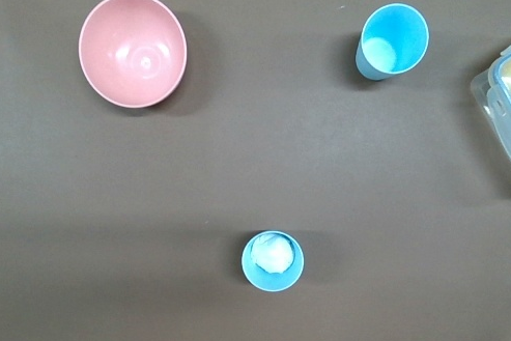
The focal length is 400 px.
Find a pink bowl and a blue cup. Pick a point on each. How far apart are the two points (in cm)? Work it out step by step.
Pink bowl: pixel (133, 51), depth ≈ 52.3 cm
Blue cup: pixel (394, 43), depth ≈ 51.5 cm
Gap in the image plane ≈ 34.0 cm
Depth gap = 52.3 − 51.5 = 0.8 cm
Total distance = √(gap in the image plane² + depth gap²) = √(34.0² + 0.8²) = 34.0 cm
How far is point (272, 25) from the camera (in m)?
0.530
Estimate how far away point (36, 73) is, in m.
0.547
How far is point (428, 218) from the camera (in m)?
0.562
